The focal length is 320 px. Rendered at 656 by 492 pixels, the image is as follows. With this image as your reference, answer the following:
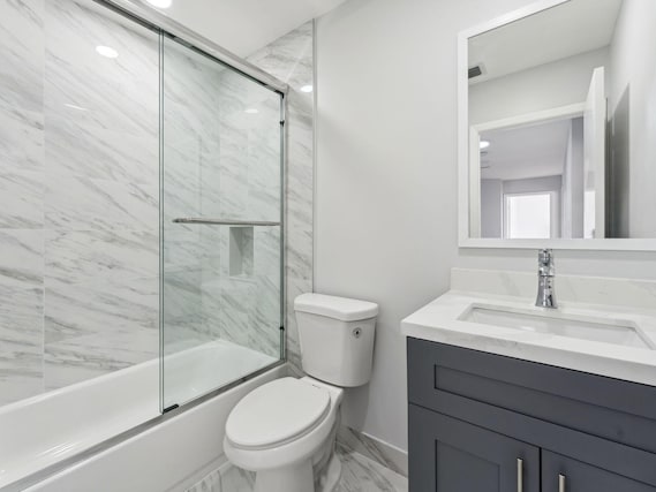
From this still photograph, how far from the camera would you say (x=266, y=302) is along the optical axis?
185cm

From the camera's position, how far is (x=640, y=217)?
1074 mm

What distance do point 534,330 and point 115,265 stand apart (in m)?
1.95

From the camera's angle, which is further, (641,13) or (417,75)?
(417,75)

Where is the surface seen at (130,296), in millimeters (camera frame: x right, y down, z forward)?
(-1128, 289, 1780)

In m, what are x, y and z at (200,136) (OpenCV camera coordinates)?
(-0.59, -0.50, 1.45)

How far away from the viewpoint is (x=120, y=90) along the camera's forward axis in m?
1.72

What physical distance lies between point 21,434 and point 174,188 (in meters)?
1.27

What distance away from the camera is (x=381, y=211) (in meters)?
1.59

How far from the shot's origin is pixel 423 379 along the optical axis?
3.08 ft

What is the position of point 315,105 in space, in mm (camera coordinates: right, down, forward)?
(-77, -795, 1820)

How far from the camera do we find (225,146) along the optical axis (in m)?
1.58

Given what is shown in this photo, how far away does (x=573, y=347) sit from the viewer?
2.47 feet

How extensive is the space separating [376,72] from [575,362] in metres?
1.44

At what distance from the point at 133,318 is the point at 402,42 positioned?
2016 mm

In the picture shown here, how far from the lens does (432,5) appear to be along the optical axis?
1.44m

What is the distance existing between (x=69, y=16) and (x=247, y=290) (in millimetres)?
1622

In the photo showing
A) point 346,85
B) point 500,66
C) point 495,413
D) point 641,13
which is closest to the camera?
point 495,413

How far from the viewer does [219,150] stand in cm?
154

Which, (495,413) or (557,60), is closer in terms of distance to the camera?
(495,413)

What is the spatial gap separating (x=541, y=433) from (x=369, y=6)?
187 cm

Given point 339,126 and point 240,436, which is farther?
point 339,126

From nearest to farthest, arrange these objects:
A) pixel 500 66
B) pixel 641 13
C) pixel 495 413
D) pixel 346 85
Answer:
pixel 495 413 < pixel 641 13 < pixel 500 66 < pixel 346 85
